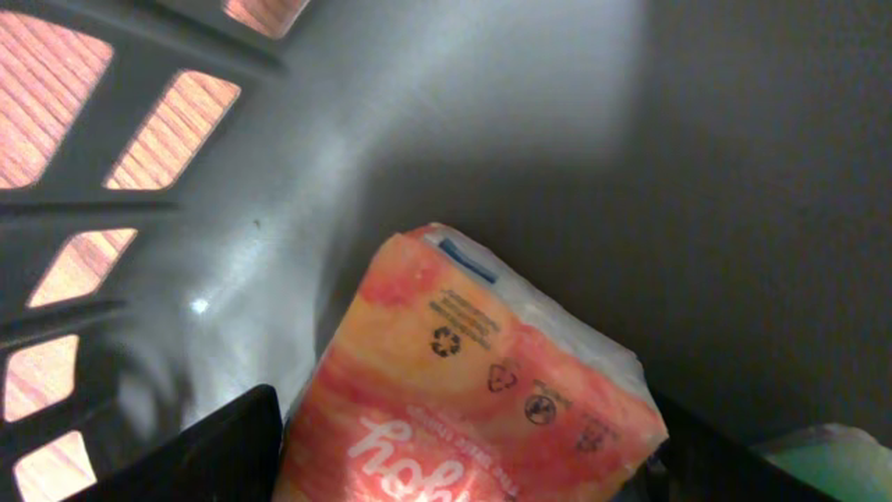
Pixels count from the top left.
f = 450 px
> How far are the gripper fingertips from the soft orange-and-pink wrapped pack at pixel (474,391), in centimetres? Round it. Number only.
3
